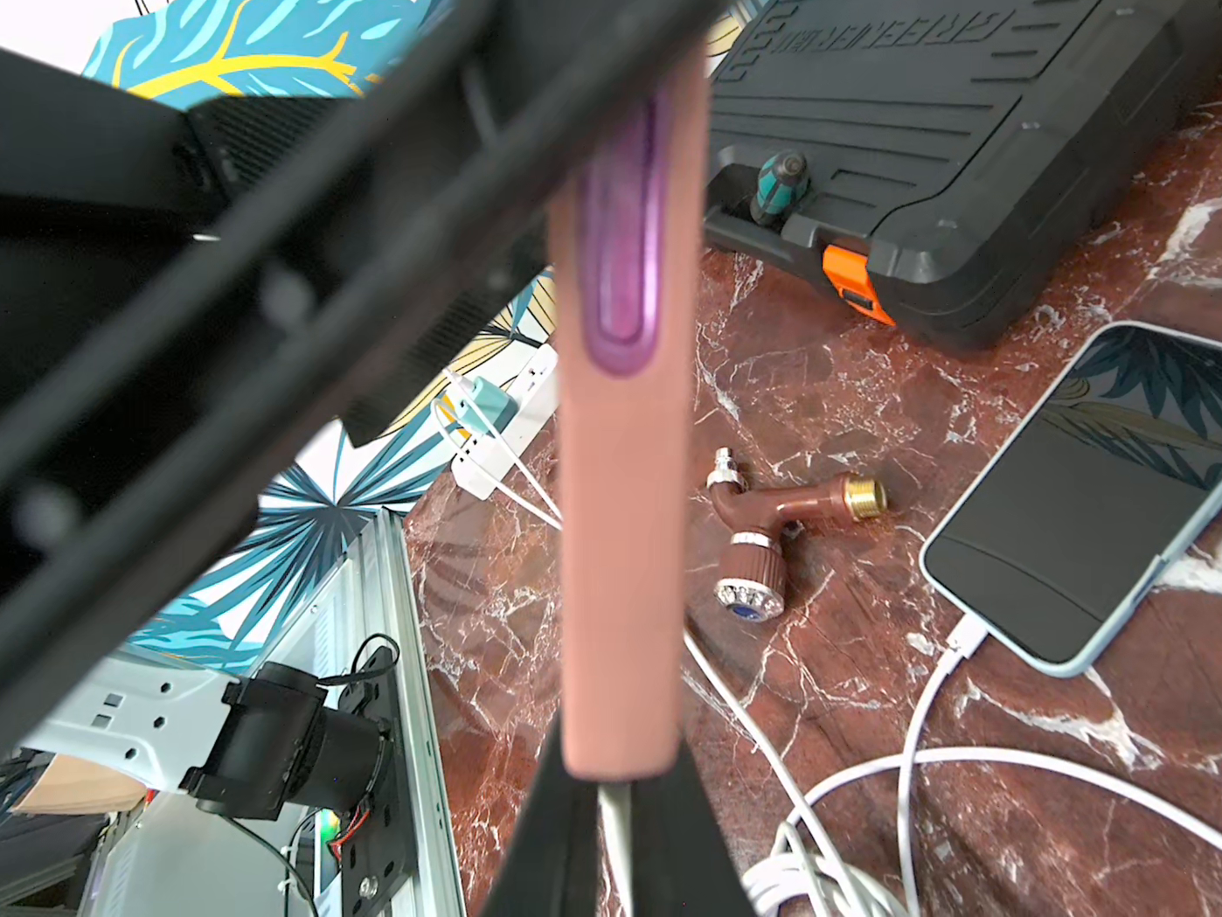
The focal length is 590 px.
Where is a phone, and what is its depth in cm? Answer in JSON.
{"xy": [1165, 412], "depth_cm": 25.6}
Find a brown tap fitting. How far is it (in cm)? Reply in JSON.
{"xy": [850, 496], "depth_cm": 31.6}
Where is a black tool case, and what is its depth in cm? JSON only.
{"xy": [979, 55], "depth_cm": 33.9}
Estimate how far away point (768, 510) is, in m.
0.347
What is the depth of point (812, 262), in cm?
37.6
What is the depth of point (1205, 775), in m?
0.203
